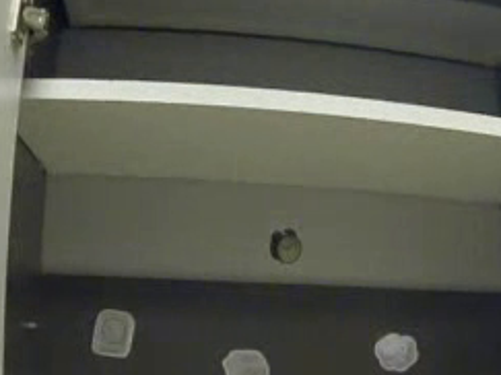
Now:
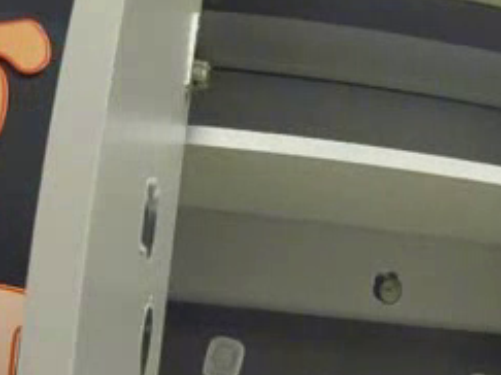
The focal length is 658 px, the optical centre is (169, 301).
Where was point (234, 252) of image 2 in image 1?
[113, 217]
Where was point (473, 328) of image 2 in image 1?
[383, 284]
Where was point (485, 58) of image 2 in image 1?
out of view
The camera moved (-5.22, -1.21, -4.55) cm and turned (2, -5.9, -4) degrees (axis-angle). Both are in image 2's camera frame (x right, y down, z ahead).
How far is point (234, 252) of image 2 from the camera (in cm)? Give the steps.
Same point in image 1: (113, 217)
Lens distortion: too large to triangulate
Depth by eye ≈ 71.0 cm
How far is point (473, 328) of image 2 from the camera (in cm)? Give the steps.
Same point in image 1: (383, 284)
Lens distortion: too large to triangulate
Depth by eye ≈ 69.2 cm
